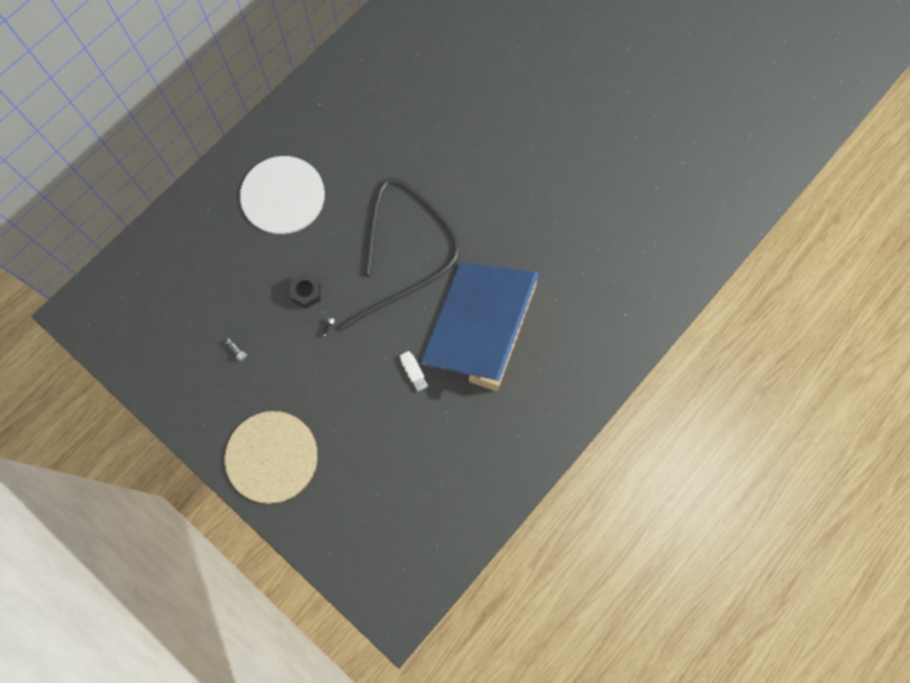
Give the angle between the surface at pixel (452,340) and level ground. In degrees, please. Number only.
31
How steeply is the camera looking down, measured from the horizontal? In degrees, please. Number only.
75
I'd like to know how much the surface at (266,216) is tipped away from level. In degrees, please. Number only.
0
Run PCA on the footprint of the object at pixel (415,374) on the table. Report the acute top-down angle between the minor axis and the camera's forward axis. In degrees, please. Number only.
62
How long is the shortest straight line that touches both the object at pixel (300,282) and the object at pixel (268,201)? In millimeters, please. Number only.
59
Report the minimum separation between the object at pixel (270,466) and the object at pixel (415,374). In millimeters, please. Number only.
123
